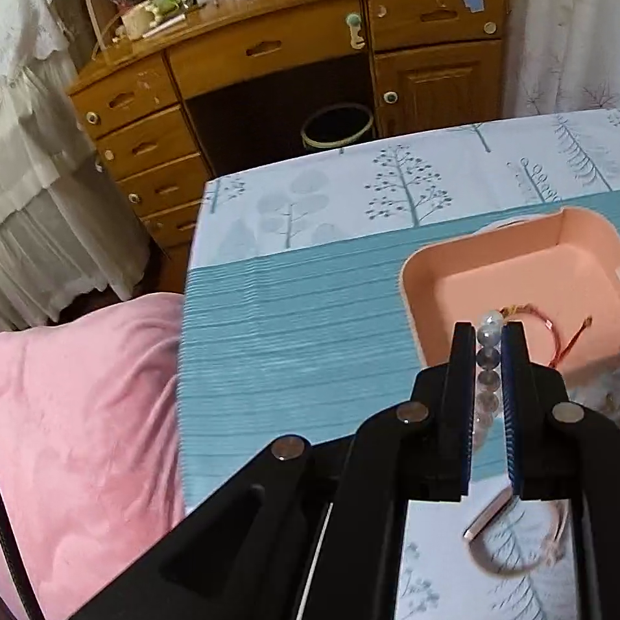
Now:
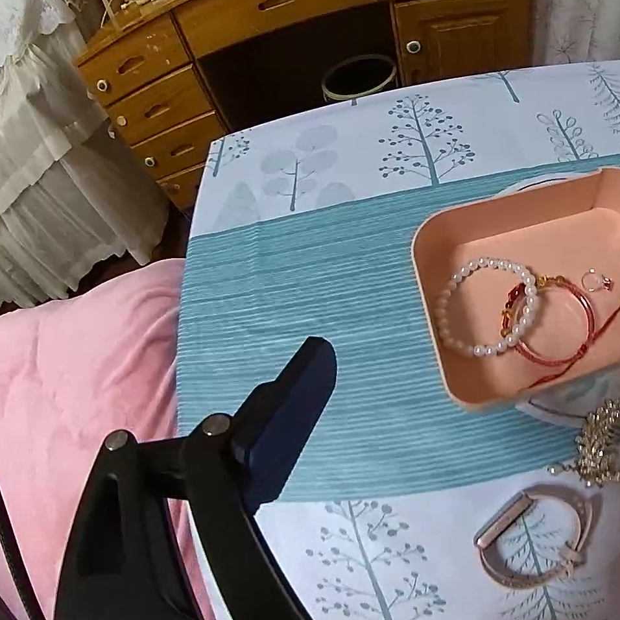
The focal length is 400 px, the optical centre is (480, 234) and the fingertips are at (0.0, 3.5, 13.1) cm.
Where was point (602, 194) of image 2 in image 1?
[565, 231]
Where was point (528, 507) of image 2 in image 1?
[509, 503]
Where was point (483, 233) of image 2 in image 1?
[462, 267]
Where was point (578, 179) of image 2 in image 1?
[544, 219]
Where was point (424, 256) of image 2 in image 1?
[411, 287]
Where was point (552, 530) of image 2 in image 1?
[533, 525]
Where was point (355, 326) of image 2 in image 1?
[349, 349]
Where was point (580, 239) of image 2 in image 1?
[547, 271]
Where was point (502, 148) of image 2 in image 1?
[476, 193]
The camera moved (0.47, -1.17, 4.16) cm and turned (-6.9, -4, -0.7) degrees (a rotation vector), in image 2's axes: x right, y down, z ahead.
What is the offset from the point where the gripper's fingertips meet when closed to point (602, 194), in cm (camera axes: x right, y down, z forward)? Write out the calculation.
In image 1: (565, 231)
Lens distortion: too large to triangulate
Depth by eye ≈ 30.2 cm
Right of the camera ≈ 9.5 cm
Down from the camera ≈ -3.2 cm
Offset = (right, down, depth) - fingertips = (9.5, -3.2, 30.2) - (0.0, 3.5, 13.1) = (9.5, -6.7, 17.1) cm
Is that point where the fingertips would close? no
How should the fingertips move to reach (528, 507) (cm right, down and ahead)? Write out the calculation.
In image 1: (509, 503)
Lens distortion: noticeable, but triangulation still works here
With the camera's turn undone = (509, 503) rotated by (6.9, 4, 0.7) degrees = (531, 440)
Shift in y = 440 - 507 = -67 px
Pixels from centre = 440 - 234 = 206 px
Depth = (focal length * move down - pixels from centre * move ahead) / shift = (400 * (-1.17) - 206 * 4.16) / (-67) = (-468 - 856.96) / (-67) = -1324.96 / (-67) = 19.8 cm
Right of the camera ≈ 2.9 cm
Down from the camera ≈ 16.4 cm
Offset = (right, down, depth) - fingertips = (2.9, 16.4, 19.8) - (0.0, 3.5, 13.1) = (2.9, 12.9, 6.7) cm
Is that point where the fingertips would close? no
